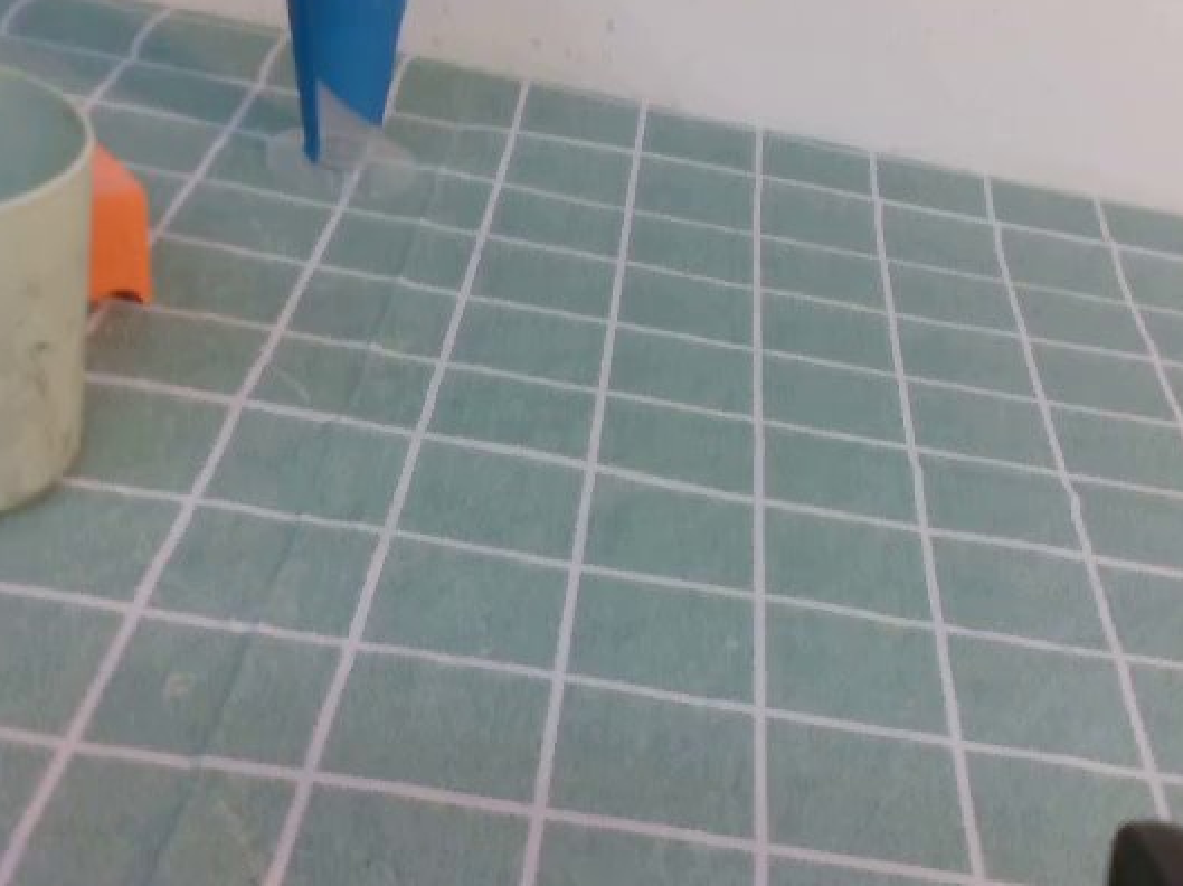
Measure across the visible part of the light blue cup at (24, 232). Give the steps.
Real size ≈ 10.0 cm
Opposite edges: (24, 77), (24, 500)
Size in the image = 500 - 77 = 423 px
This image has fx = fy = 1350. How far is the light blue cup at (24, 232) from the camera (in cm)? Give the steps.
Depth = focal length × real size / size in the image = 1350 × 10.0 / 423 = 31.9 cm
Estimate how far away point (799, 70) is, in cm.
57.9
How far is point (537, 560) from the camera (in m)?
0.36
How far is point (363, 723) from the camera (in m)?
0.31
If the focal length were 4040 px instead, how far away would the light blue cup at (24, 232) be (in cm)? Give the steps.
Depth = focal length × real size / size in the image = 4040 × 10.0 / 423 = 95.5 cm
